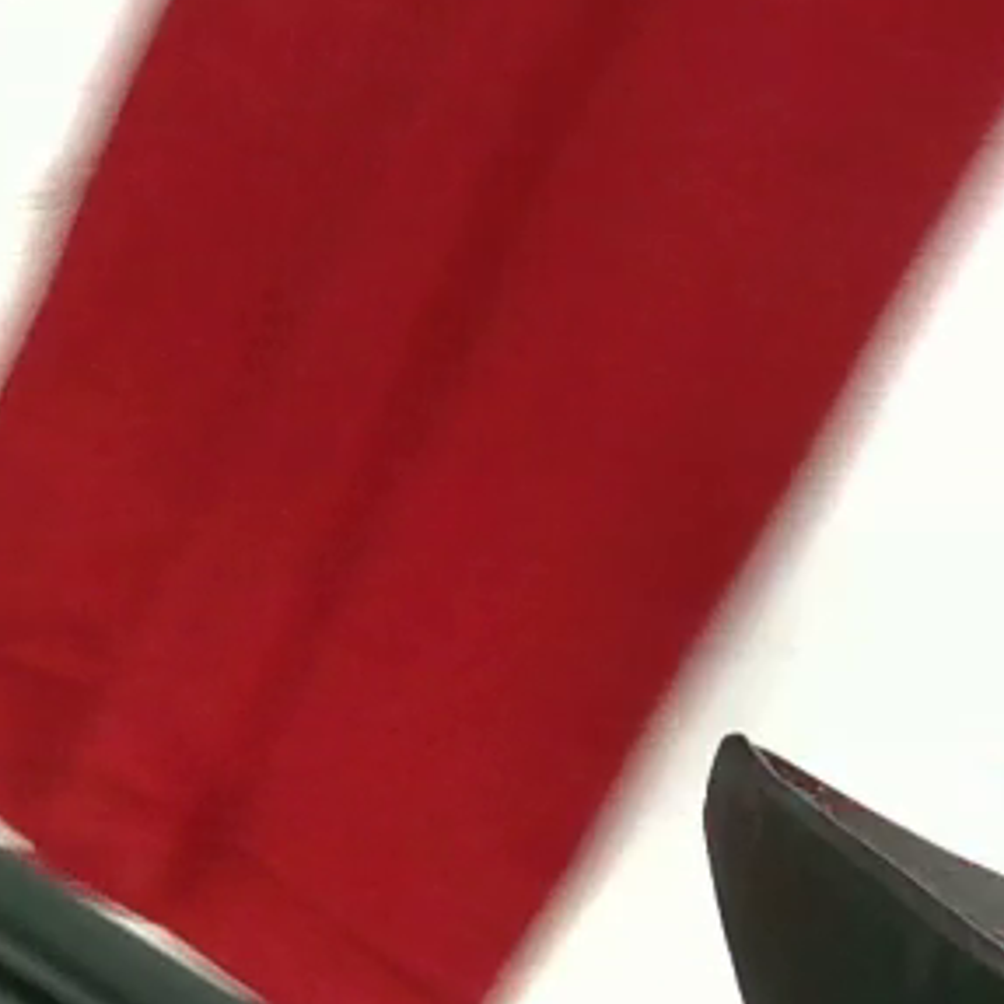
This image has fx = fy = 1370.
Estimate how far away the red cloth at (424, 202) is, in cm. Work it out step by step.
True size ≈ 17.1 cm
Endpoints: (150, 42), (817, 433)
Size in the image = √((817 - 150)² + (433 - 42)²) = 773 px
Depth = focal length × true size / size in the image = 1370 × 17.1 / 773 = 30.3 cm
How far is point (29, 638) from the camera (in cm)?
32.2
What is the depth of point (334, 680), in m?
0.30
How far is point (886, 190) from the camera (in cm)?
26.9
